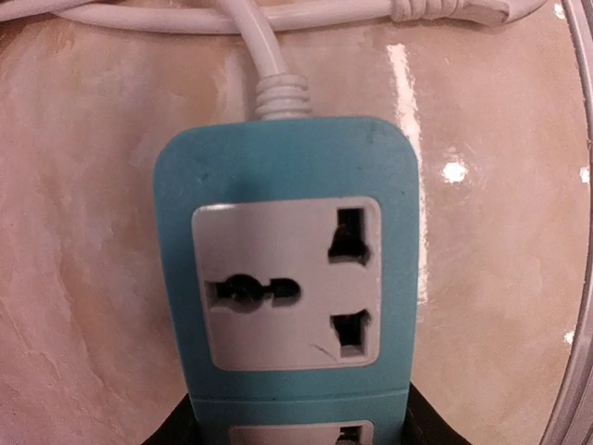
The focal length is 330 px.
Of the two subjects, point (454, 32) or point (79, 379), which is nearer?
point (454, 32)

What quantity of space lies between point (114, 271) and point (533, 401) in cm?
16.8

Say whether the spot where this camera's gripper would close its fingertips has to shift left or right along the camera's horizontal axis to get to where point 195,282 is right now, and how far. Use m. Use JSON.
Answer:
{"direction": "left", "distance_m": 0.020}

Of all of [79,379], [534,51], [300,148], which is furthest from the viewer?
[79,379]

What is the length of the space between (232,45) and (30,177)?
81 mm

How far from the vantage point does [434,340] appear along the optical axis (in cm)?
9.3

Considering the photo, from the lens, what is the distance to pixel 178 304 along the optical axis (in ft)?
0.190

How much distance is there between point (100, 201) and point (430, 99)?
10.0 cm

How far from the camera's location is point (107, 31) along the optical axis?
78 millimetres

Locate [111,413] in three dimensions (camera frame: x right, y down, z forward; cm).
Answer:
(-7.4, 7.5, 10.0)

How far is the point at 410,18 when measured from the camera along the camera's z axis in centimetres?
7.6

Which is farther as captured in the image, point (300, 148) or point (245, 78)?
point (245, 78)

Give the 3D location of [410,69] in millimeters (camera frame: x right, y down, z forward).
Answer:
(31, -42, 80)

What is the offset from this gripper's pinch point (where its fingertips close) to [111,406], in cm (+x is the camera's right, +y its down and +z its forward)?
(-7.4, 2.1, 0.6)

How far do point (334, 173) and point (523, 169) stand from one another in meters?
0.070

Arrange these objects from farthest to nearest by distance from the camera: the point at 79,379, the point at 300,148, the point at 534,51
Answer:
the point at 79,379
the point at 534,51
the point at 300,148

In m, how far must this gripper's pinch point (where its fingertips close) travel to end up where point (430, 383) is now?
0.044

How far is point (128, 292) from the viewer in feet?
0.299

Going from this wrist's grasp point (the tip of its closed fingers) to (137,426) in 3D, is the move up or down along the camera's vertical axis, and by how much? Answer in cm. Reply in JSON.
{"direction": "down", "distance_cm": 3.0}

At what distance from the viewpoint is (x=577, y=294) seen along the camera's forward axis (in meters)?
0.091

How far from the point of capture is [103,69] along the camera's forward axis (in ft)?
0.262

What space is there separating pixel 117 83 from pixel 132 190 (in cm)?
3.3

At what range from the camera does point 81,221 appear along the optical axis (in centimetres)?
8.8

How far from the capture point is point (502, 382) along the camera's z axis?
0.317ft

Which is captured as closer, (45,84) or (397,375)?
(397,375)

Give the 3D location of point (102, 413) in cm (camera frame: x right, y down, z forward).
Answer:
(-7.9, 7.7, 10.1)

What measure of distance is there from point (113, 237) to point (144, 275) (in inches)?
0.59
